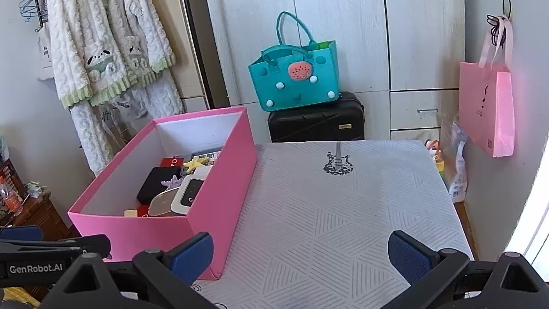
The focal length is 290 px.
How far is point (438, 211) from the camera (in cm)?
38.8
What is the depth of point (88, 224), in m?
0.295
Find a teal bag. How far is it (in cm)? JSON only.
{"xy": [295, 74], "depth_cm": 98.3}
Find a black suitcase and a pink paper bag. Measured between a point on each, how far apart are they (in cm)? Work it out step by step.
Black suitcase: at (317, 123), depth ≈ 105.8 cm
Pink paper bag: at (489, 105), depth ≈ 76.1 cm
Difference across the image ≈ 53.4 cm
Depth difference = 105.8 − 76.1 = 29.7 cm
Total distance = √(difference across the image² + depth difference²) = √(53.4² + 29.7²) = 61.1 cm
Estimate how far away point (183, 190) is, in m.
0.414
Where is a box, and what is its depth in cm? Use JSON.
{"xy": [221, 188], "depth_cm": 37.2}
